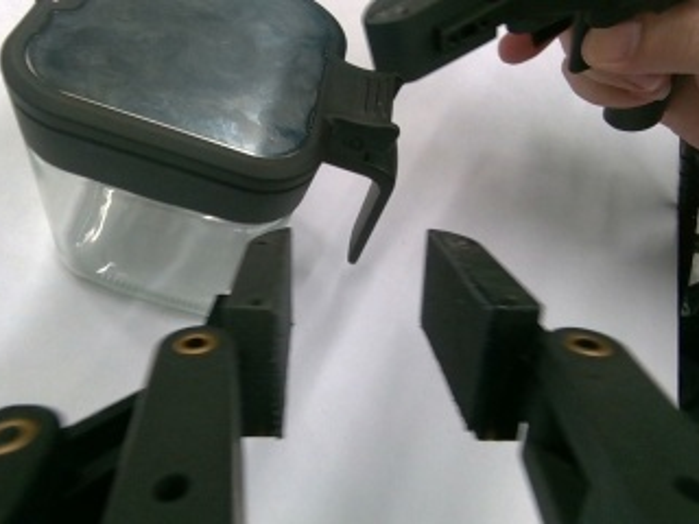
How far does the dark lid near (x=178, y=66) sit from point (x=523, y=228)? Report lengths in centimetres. 20.1 cm
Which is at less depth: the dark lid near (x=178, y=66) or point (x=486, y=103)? the dark lid near (x=178, y=66)
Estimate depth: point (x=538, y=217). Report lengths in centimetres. 26.8 cm
